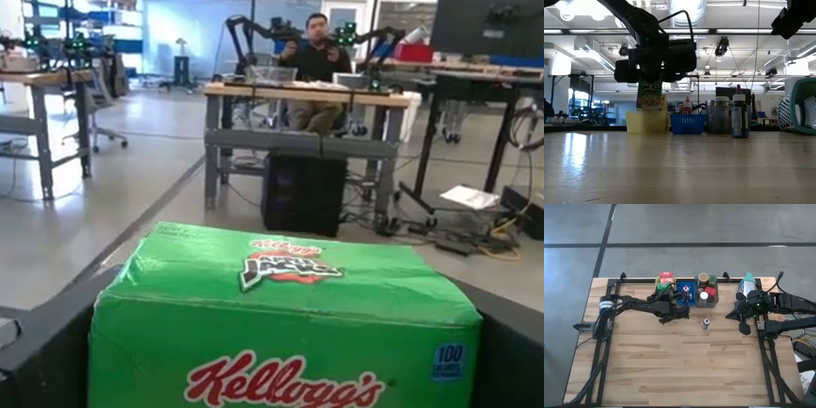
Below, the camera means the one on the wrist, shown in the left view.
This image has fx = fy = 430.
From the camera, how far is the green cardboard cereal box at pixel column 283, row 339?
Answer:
7.6cm.
